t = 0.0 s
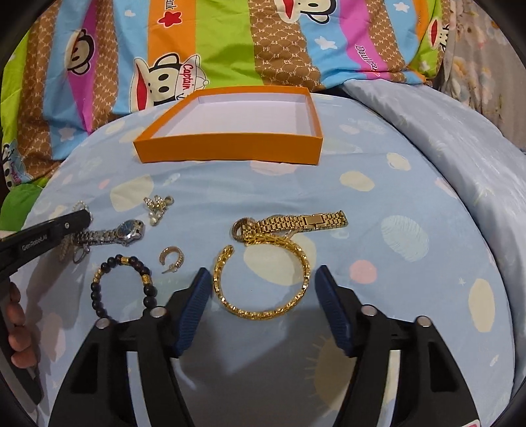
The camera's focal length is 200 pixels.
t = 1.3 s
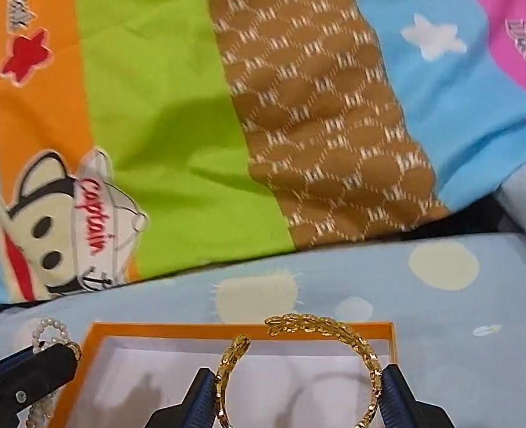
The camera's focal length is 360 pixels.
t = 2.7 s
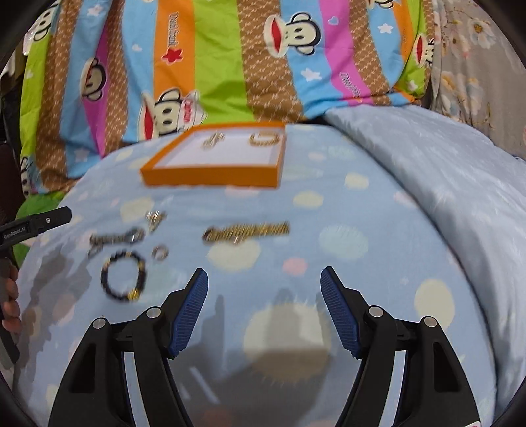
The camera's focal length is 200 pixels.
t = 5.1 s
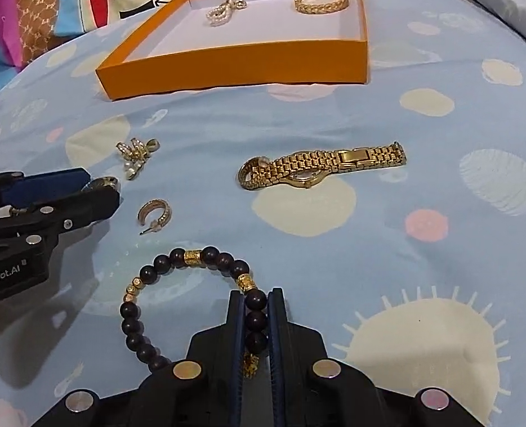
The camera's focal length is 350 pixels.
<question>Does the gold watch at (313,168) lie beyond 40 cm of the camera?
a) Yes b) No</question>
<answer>b</answer>
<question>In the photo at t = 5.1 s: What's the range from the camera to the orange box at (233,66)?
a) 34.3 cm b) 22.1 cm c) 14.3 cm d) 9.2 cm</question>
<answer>b</answer>
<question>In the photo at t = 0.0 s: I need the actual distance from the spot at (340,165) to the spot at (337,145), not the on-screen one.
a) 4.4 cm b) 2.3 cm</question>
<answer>a</answer>
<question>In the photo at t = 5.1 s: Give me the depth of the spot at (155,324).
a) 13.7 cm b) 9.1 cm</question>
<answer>a</answer>
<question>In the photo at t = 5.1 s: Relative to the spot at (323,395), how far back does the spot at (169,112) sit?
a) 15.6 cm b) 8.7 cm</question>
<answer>a</answer>
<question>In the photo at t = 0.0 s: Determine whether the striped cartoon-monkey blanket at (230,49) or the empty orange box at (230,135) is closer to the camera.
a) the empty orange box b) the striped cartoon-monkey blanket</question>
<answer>a</answer>
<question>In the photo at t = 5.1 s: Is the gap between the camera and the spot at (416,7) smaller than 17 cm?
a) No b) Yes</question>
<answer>a</answer>
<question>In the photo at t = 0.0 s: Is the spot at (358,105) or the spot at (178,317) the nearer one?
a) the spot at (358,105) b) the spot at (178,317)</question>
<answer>b</answer>
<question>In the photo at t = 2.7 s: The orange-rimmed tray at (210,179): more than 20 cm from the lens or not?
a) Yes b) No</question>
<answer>a</answer>
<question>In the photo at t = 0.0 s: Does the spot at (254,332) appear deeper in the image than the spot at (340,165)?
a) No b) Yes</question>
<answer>a</answer>
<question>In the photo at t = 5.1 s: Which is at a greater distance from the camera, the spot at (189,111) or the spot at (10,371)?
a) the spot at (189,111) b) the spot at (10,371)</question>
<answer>a</answer>
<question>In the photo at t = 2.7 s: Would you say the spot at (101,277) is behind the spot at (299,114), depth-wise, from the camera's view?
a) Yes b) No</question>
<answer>b</answer>
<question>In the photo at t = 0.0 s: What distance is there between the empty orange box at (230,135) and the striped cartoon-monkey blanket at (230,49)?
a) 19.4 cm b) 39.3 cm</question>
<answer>b</answer>
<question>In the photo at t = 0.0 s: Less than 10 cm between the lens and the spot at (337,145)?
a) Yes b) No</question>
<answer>b</answer>
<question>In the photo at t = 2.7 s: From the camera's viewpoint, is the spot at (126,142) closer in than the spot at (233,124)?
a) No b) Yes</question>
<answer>a</answer>
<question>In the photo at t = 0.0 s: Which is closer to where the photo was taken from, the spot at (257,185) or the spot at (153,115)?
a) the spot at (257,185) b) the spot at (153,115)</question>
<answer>a</answer>
